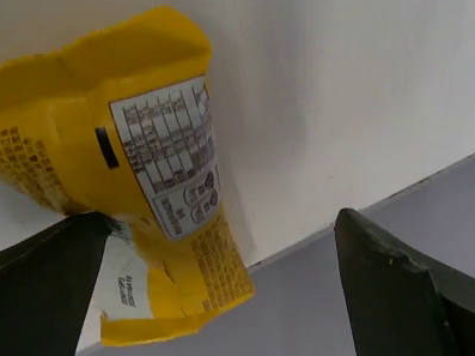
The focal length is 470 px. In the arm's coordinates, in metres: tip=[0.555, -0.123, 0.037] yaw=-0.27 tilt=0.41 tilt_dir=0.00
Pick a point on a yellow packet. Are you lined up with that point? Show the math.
Yellow packet: at (92, 125)
Spot straight below the gripper: (218, 214)
Error right in the picture ≈ -0.030 m
Error up in the picture ≈ 0.052 m
Picture right, in the arm's axes = (cos(yaw), sin(yaw)) = (cos(-0.27), sin(-0.27)) = (0.964, -0.267)
Picture up, in the arm's axes = (-sin(yaw), cos(yaw)) = (0.267, 0.964)
Move = error right × picture right + error up × picture up = -0.030 × (0.964, -0.267) + 0.052 × (0.267, 0.964) = (-0.015, 0.058) m
New position = tip + move = (0.555, -0.123) + (-0.015, 0.058) = (0.540, -0.065) m
Distance to move = √((-0.015)² + 0.058²) = 0.060 m
Lined up (within 0.02 m)? 0.060 ≥ 0.02, so no
